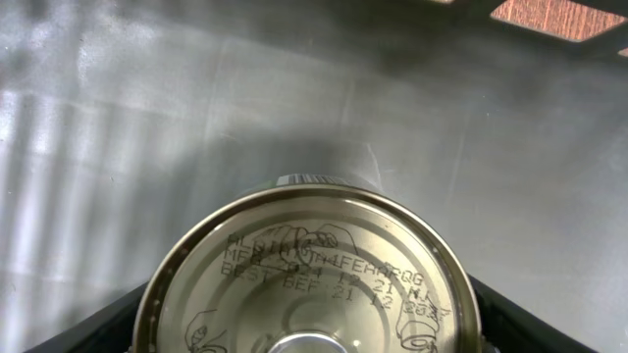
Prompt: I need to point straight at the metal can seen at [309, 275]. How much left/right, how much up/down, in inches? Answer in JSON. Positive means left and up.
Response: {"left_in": 0.0, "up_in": 0.9}

